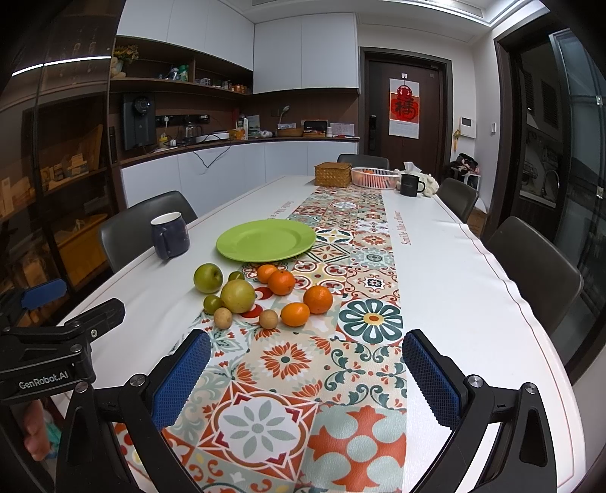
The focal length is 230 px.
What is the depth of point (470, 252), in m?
0.493
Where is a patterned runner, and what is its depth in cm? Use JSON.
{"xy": [302, 410], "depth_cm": 19.8}
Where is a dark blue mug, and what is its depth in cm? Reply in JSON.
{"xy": [169, 228], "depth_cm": 43.9}
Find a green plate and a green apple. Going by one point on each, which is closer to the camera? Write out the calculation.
Green plate: at (268, 240), depth ≈ 52.6 cm
Green apple: at (207, 276), depth ≈ 34.1 cm
Comparison: 34.1 < 52.6
Closer: green apple
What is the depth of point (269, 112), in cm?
214.5
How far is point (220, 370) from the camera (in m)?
0.236
